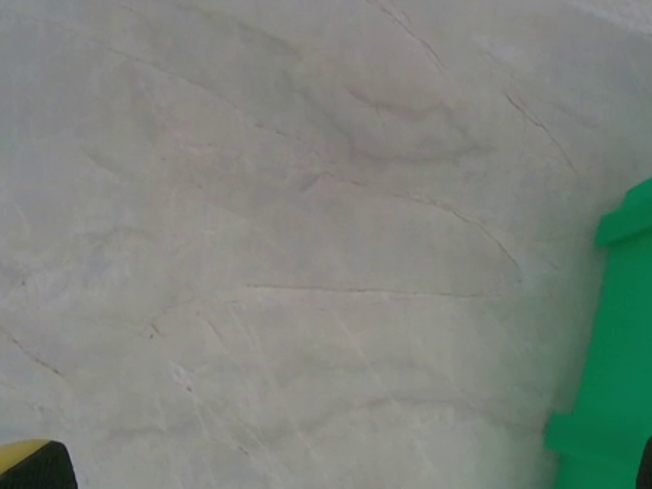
From where the picture was taken, point <313, 326> is about twenty-four centimetres away.
Point <159, 398> sits twenty-three centimetres from the camera.
Looking through the camera, point <617, 115> is about twenty-seven centimetres away.
The z-distance from the camera to point <623, 184> is twenty-six centimetres.
The real-world distance between point <306, 483> and point <313, 326> is approximately six centimetres.
The distance between the camera and point <272, 376> comes out to twenty-three centimetres.
The range from the camera to point <554, 341> is twenty-four centimetres.
